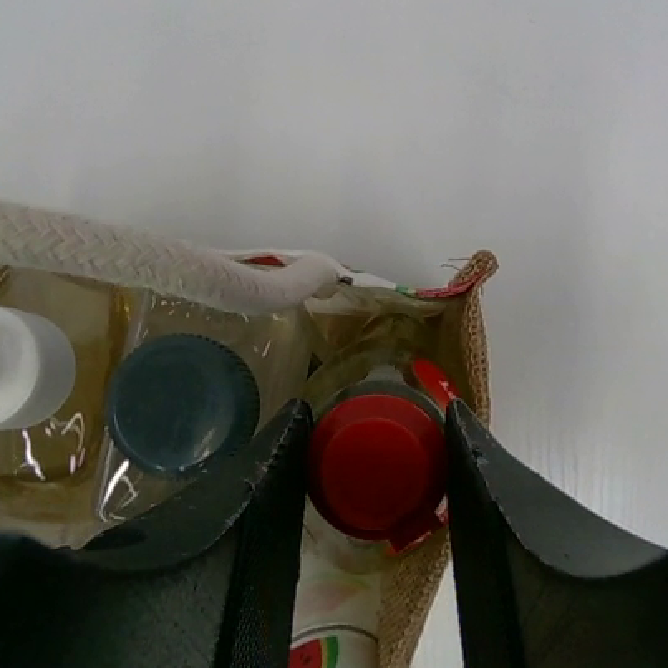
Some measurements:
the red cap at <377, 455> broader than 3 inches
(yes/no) No.
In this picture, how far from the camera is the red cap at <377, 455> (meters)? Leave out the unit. 0.125
